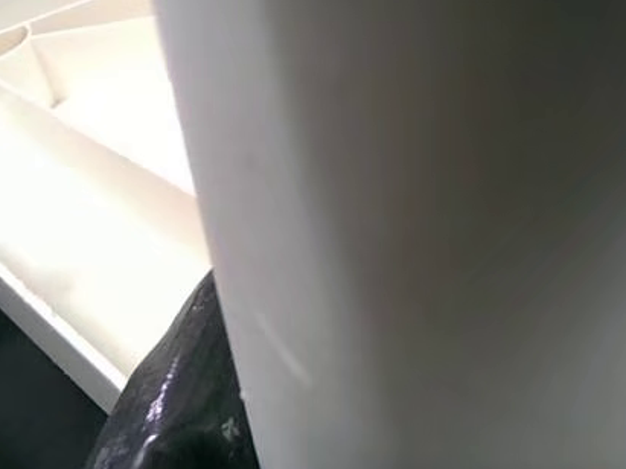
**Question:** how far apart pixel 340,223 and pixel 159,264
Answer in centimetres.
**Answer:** approximately 17.4 cm

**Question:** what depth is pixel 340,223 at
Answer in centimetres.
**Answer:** approximately 5.3 cm

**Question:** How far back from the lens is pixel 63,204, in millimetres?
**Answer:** approximately 244 mm

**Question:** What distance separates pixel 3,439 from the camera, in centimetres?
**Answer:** approximately 18.1 cm

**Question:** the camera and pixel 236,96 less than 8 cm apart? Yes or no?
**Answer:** yes

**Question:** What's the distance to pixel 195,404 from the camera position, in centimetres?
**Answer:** approximately 6.4 cm

